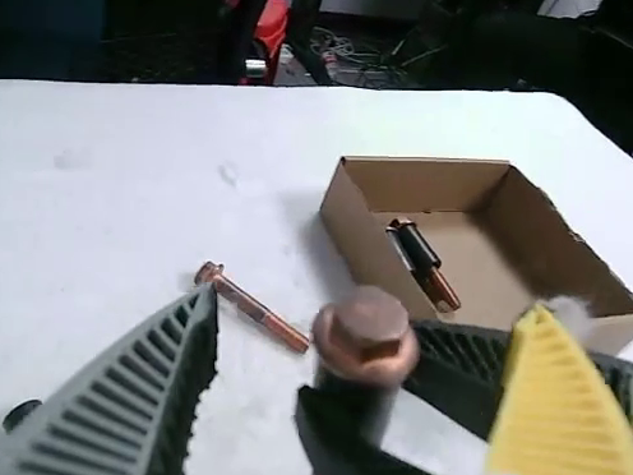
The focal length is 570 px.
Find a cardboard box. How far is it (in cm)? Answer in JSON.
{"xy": [503, 241], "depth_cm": 43.6}
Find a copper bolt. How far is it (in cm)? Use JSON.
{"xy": [271, 319], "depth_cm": 31.4}
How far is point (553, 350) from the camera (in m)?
0.111
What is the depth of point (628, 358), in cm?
38.3
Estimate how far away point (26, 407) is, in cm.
24.1
